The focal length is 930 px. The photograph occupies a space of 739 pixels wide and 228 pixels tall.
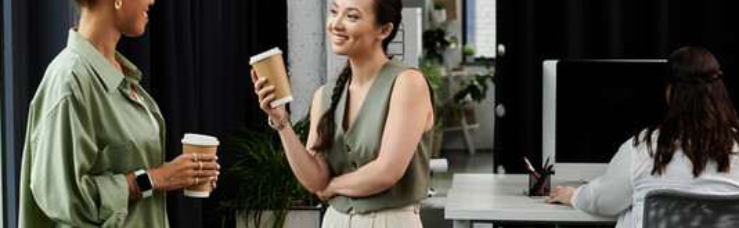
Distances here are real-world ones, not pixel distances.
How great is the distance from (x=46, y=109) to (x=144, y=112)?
7.4 inches

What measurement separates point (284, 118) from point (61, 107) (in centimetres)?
49

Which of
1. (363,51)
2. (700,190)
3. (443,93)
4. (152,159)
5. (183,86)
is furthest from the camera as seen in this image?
(443,93)

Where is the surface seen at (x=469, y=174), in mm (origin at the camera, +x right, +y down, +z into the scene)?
(407, 247, 3749)

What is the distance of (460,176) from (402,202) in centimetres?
178

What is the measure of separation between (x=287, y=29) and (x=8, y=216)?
1.85 meters

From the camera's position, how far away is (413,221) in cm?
195

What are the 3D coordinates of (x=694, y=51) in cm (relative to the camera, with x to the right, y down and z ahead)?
(91, -18, 258)

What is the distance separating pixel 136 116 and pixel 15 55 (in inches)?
34.0

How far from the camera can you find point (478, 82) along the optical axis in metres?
7.94

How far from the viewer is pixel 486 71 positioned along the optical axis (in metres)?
8.69

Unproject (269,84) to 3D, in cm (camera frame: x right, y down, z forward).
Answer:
(-19, -6, 176)

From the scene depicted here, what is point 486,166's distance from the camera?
7.70 metres

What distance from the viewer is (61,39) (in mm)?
2427

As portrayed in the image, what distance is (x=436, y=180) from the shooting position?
23.5ft

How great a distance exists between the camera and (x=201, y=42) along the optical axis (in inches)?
135

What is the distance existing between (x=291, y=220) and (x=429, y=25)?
525cm

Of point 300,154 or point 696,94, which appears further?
point 696,94

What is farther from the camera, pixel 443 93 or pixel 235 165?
pixel 443 93

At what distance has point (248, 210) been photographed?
3477 millimetres

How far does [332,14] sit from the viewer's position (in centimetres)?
193

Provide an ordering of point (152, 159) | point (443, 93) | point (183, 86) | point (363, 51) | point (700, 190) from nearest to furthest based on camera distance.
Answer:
1. point (152, 159)
2. point (363, 51)
3. point (700, 190)
4. point (183, 86)
5. point (443, 93)

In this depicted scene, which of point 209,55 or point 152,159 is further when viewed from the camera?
point 209,55
